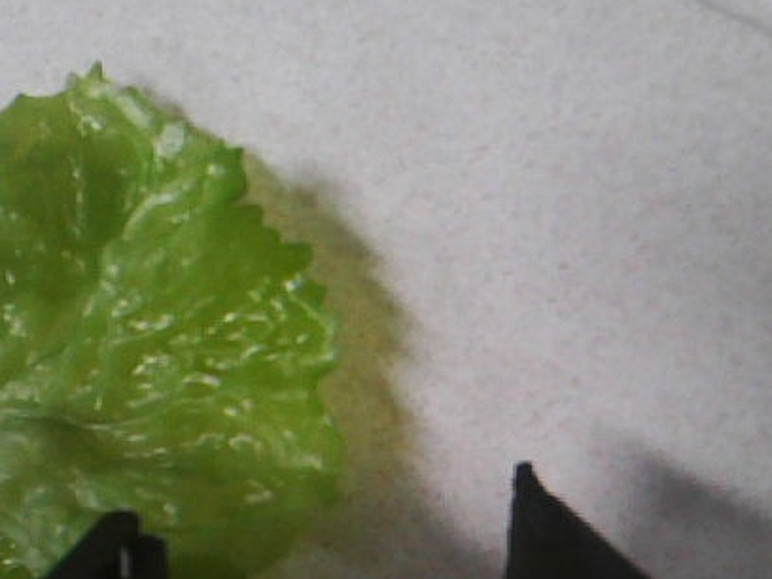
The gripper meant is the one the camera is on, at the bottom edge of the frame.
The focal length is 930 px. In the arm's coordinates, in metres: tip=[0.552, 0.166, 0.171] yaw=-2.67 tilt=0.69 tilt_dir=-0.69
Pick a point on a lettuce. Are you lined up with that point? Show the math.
Lettuce: pixel (74, 379)
Where the gripper would land if lowered vertically: (406, 573)
Offset right in the image ≈ -0.045 m
Offset up in the image ≈ 0.030 m
Image right, in the arm's axes = (cos(yaw), sin(yaw)) = (cos(-2.67), sin(-2.67)) = (-0.891, -0.454)
Image up, in the arm's axes = (-sin(yaw), cos(yaw)) = (0.454, -0.891)
Move = offset right * image right + offset up * image up = -0.045 * (-0.891, -0.454) + 0.030 * (0.454, -0.891) = (0.054, -0.006) m
Goal = tip + move = (0.552, 0.166) + (0.054, -0.006) = (0.606, 0.160) m
Length of the move = sqrt(0.054^2 + (-0.006)^2) = 0.054 m
Lined up (within 0.02 m)? 0.054 >= 0.02, so no
